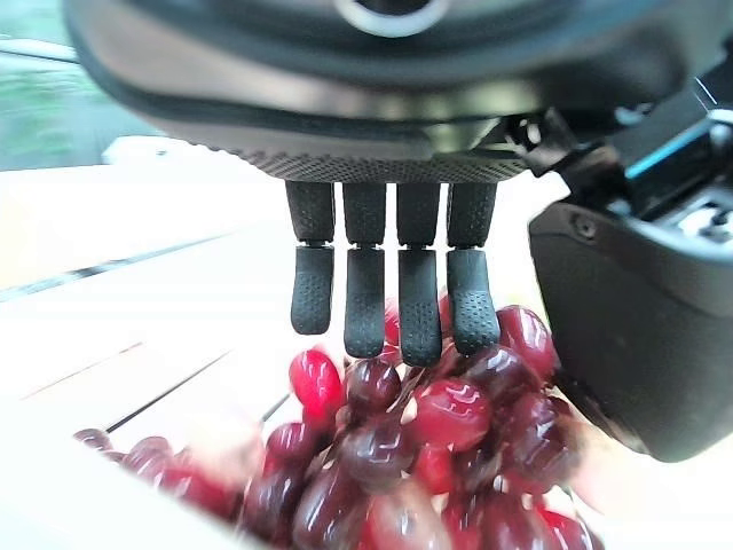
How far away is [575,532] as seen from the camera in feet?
0.322

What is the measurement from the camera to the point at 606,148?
0.054 meters

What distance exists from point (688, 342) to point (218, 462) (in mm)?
112

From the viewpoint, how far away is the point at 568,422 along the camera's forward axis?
3.53 inches

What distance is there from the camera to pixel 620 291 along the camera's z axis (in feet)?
0.236

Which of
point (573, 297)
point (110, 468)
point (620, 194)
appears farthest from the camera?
point (110, 468)

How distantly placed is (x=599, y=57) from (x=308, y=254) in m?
0.099

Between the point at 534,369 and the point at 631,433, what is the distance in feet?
0.089

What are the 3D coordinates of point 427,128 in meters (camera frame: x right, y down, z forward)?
(0.007, -0.026, 0.057)

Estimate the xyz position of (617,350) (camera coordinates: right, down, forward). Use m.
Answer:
(0.052, 0.015, 0.079)

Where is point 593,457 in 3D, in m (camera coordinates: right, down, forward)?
(0.065, 0.054, 0.110)

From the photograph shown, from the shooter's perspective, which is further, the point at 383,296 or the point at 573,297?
the point at 383,296

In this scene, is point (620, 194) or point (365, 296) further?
point (365, 296)

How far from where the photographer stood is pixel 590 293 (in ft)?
0.257

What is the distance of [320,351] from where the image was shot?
11.1 centimetres

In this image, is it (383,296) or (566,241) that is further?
(383,296)

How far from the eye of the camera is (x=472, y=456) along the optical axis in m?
0.088

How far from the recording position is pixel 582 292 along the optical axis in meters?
0.080

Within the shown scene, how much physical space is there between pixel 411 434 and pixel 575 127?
73mm

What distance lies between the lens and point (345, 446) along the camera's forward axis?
0.087 m

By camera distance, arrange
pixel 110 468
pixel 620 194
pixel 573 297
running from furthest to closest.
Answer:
pixel 110 468 → pixel 573 297 → pixel 620 194

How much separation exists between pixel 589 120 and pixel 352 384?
8.4cm

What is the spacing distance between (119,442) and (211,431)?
121mm
